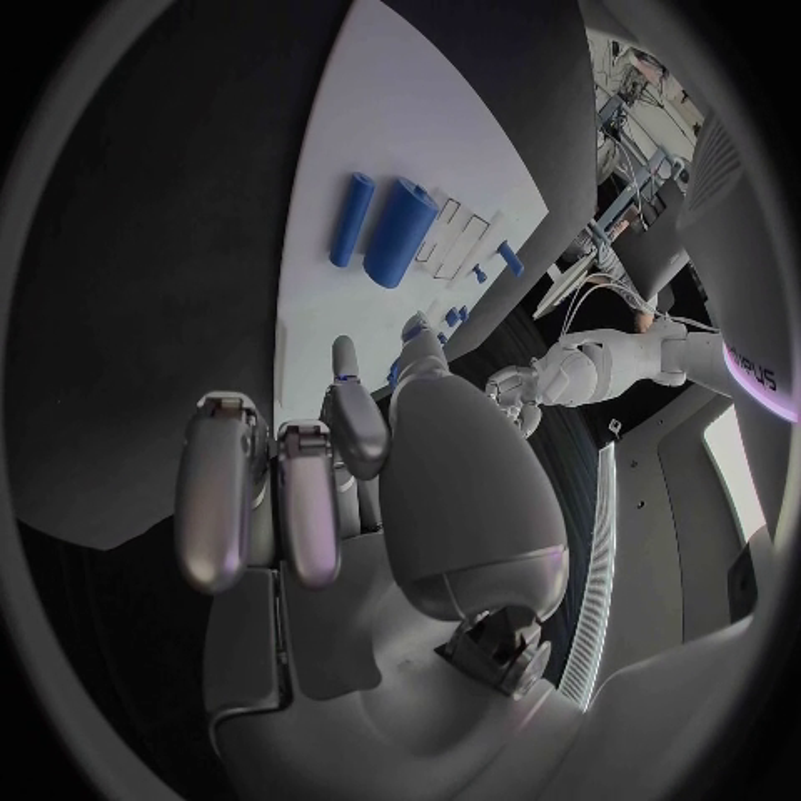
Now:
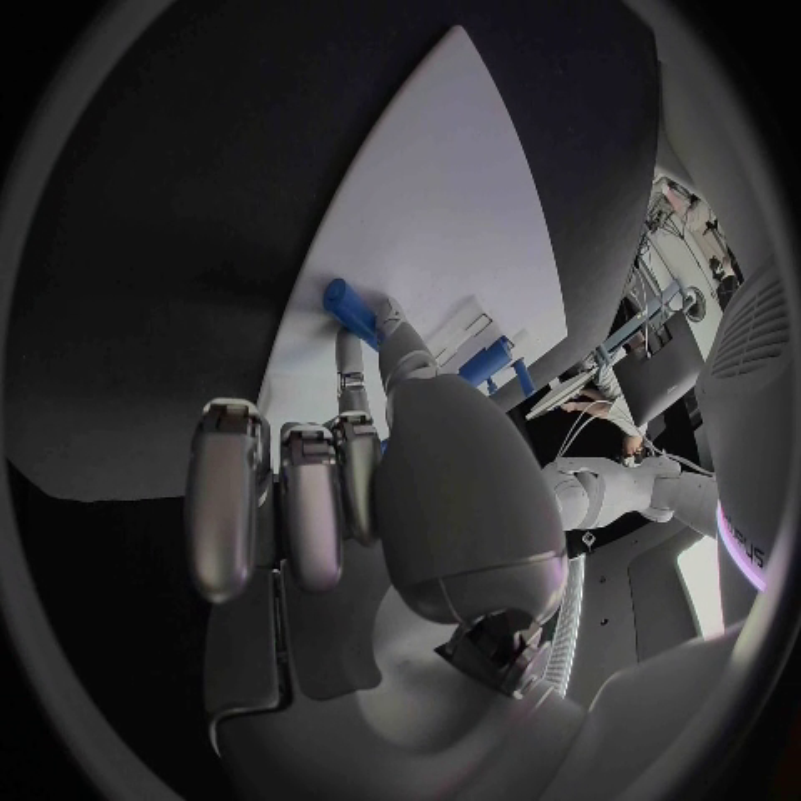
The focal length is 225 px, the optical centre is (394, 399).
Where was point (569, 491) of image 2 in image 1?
[575, 364]
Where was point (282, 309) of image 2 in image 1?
[280, 255]
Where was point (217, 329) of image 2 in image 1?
[231, 286]
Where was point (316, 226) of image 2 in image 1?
[293, 172]
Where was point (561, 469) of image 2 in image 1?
[565, 346]
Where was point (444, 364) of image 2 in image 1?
[429, 258]
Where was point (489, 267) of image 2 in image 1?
[444, 159]
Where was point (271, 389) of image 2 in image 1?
[284, 327]
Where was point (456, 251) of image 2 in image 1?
[410, 153]
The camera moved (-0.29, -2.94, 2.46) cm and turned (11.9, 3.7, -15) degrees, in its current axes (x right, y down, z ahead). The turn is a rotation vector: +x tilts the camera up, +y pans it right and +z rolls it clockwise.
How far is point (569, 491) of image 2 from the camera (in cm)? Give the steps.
Match in image 1: (575, 364)
Lens distortion: too large to triangulate
Depth by eye ≈ 30.6 cm
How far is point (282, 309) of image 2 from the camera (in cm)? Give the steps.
Match in image 1: (280, 255)
Lens distortion: too large to triangulate
Depth by eye ≈ 10.4 cm
